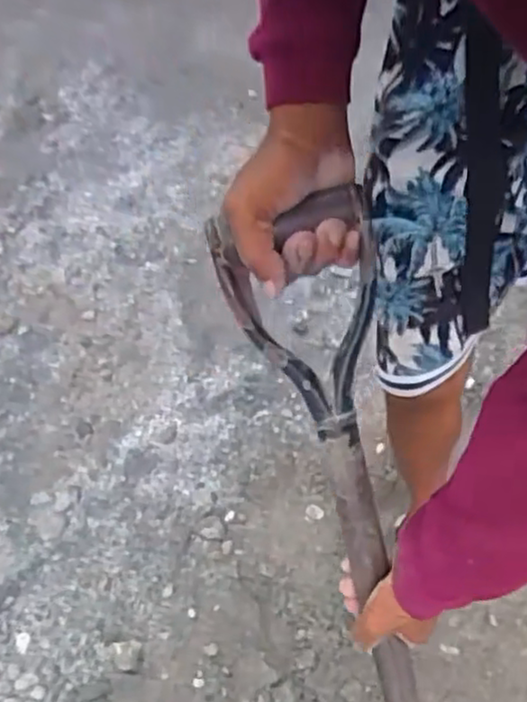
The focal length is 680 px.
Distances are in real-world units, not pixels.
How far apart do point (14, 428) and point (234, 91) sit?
1113mm

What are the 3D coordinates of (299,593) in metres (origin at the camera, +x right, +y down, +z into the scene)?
(0.058, 0.397, 1.057)

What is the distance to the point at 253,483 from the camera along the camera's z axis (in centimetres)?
119.1

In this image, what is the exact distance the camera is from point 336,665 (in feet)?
3.22

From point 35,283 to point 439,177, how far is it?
50.29 inches

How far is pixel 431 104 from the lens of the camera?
56.0cm

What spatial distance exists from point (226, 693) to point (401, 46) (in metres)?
0.83

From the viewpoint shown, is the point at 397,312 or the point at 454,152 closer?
the point at 454,152

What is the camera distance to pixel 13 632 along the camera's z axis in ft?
3.61

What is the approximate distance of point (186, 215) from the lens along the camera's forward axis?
167.7 centimetres

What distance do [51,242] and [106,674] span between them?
3.492ft

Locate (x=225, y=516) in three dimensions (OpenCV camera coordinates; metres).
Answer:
(-0.065, 0.292, 1.155)

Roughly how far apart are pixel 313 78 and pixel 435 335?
26.4cm

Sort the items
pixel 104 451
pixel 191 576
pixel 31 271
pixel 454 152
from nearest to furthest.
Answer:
pixel 454 152
pixel 191 576
pixel 104 451
pixel 31 271

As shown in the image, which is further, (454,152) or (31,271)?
(31,271)

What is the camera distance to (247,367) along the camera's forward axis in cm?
137.1

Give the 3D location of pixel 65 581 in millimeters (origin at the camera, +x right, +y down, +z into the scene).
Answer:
(-335, 395, 1125)

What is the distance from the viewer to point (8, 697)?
1.01 metres

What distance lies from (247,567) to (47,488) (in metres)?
0.45

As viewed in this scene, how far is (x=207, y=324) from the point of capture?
57.49 inches

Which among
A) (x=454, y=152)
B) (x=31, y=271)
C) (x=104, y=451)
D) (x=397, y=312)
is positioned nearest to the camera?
(x=454, y=152)

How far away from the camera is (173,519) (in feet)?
3.89

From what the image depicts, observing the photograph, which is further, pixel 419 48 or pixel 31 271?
pixel 31 271
